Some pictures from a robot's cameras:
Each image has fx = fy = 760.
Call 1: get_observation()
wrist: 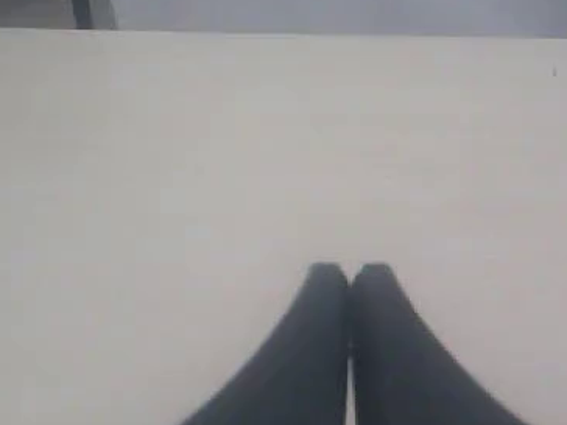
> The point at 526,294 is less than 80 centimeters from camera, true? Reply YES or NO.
YES
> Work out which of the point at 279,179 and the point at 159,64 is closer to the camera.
point at 279,179
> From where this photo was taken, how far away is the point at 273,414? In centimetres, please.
7.6
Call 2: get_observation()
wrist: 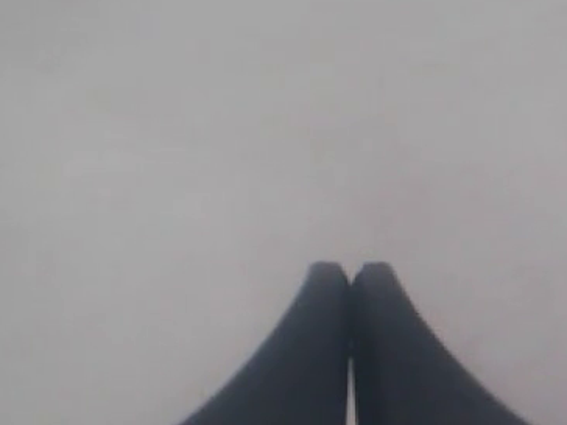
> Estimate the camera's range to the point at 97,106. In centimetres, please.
45.0
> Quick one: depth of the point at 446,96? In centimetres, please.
39.2
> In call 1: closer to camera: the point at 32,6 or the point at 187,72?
point at 187,72
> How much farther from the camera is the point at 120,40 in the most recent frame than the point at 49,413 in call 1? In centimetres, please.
12.2
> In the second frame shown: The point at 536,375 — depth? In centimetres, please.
33.0
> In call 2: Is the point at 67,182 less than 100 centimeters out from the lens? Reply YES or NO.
YES
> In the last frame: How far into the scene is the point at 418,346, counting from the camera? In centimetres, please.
9.0
